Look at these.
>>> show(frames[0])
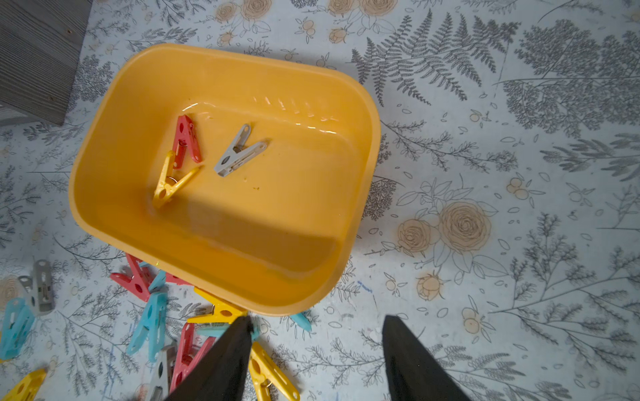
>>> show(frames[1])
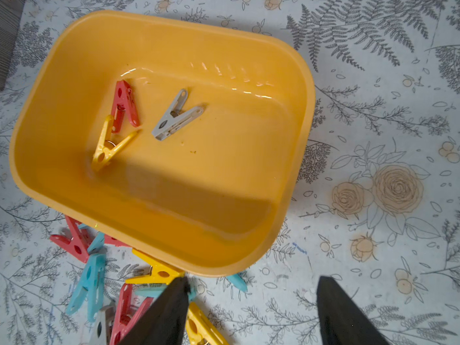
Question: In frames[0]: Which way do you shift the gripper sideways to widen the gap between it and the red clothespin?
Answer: right

